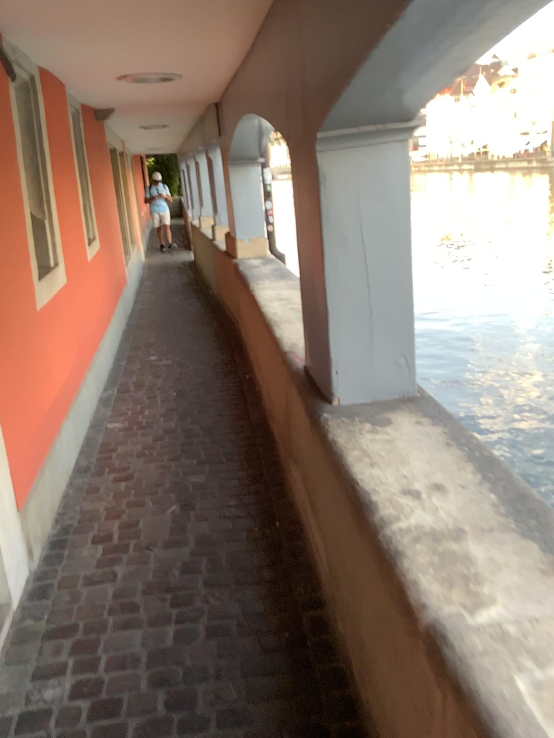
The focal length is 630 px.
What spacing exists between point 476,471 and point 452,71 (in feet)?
3.14

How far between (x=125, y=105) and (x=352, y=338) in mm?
3642

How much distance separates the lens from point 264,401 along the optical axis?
331cm

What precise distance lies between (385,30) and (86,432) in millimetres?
3028

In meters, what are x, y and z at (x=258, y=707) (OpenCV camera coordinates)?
(-0.05, 0.92, 1.74)

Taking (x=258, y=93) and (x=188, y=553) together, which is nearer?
(x=188, y=553)

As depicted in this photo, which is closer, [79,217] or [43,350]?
[43,350]

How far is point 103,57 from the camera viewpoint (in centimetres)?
302

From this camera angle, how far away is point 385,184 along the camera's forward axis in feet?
6.44

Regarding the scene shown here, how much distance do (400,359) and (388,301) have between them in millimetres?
209

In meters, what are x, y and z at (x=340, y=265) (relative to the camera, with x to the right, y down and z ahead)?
(0.20, -0.33, 2.02)

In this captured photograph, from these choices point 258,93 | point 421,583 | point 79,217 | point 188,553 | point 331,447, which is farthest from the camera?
point 79,217

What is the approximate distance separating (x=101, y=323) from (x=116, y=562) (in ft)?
9.43

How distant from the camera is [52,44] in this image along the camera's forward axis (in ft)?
8.81

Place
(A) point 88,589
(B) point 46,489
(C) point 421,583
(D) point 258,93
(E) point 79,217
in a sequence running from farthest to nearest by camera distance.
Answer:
(E) point 79,217, (D) point 258,93, (B) point 46,489, (A) point 88,589, (C) point 421,583

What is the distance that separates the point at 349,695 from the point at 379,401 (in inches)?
35.1

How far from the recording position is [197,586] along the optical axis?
2.28 meters

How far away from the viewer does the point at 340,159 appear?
1928 millimetres

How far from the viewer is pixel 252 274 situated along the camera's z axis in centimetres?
479

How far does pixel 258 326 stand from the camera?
3809 mm

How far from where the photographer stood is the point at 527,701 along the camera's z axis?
36.7 inches

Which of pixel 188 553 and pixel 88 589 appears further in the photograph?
pixel 188 553

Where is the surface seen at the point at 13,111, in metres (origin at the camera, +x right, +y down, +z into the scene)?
(-1.09, -1.06, 2.61)
